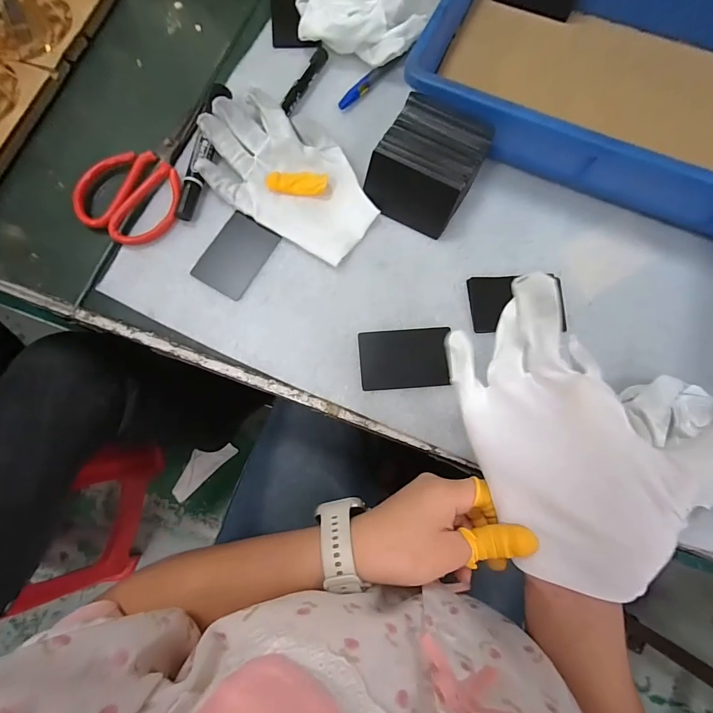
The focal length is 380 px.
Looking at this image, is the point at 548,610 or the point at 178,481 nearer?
the point at 548,610

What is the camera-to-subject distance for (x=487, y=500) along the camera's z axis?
0.847 ft

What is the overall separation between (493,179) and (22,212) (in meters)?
0.463

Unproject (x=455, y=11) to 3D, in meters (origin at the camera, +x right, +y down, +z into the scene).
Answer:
(0.098, -0.342, 0.376)

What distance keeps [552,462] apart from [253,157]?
14.26 inches

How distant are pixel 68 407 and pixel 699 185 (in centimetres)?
65.7

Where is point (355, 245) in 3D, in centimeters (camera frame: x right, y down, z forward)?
(-0.1, -10.4, 35.6)

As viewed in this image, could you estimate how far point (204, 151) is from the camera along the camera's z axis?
1.170 feet

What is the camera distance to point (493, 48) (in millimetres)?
397

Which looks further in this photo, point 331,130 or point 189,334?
point 331,130

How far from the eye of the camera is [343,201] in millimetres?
361

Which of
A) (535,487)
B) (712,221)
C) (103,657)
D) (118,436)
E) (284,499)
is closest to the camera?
(103,657)

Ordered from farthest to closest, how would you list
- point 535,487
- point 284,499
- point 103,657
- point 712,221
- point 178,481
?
point 178,481, point 284,499, point 712,221, point 535,487, point 103,657

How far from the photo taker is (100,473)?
3.293 ft

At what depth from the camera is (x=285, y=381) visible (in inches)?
13.08

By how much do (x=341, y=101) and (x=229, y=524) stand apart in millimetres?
494

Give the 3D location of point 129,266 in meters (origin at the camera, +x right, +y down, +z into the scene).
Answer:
(-0.209, -0.083, 0.349)

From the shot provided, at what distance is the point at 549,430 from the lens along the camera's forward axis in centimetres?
23.4

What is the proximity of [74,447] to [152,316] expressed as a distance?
9.38 inches

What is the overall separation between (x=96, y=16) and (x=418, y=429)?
52.8cm

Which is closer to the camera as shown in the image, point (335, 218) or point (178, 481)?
point (335, 218)

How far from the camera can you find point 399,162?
32.9 centimetres

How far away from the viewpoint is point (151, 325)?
339 millimetres
